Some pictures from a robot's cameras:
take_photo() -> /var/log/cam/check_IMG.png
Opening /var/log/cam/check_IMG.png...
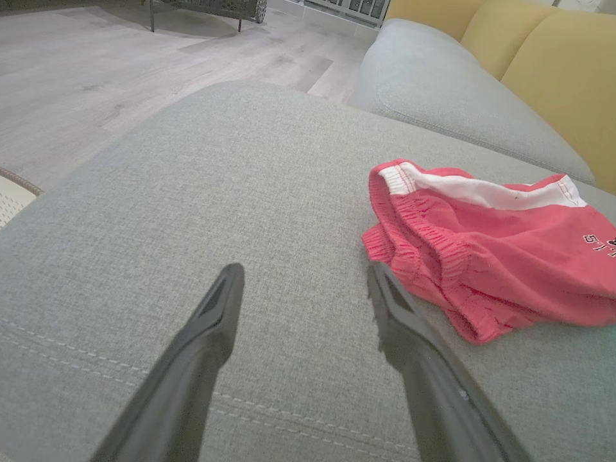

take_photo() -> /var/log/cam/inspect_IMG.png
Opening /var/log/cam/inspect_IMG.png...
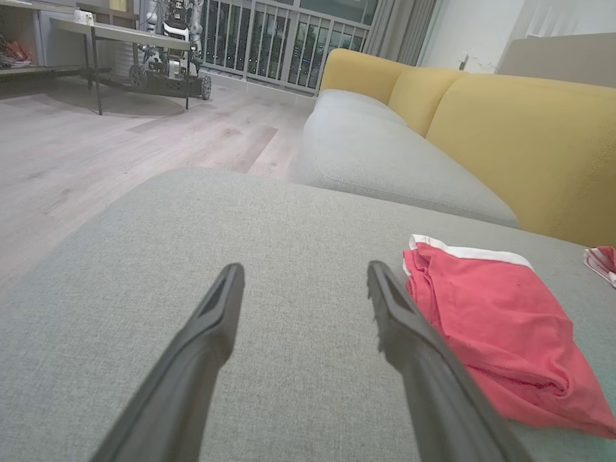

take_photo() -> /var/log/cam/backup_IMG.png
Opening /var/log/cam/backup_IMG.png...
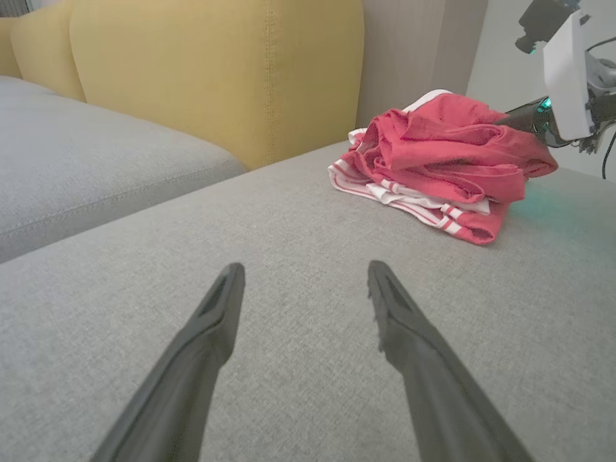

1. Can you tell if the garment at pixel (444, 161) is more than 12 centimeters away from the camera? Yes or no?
yes
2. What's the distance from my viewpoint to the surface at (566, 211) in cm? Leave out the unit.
33.8
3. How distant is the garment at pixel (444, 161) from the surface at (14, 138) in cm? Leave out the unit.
72.5
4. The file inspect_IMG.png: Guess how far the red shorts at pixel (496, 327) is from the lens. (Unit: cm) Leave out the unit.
24.1
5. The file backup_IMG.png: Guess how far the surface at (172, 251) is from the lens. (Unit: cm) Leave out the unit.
23.5
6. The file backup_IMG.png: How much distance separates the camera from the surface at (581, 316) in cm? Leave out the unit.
20.1
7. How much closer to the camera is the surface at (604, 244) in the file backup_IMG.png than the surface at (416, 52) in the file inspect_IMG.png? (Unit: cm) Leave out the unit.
322.5
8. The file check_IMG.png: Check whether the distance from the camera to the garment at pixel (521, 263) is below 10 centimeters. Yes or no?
no
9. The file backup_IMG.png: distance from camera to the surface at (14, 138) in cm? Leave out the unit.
55.4
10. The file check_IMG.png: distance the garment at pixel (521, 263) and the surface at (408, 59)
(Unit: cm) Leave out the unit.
98.9
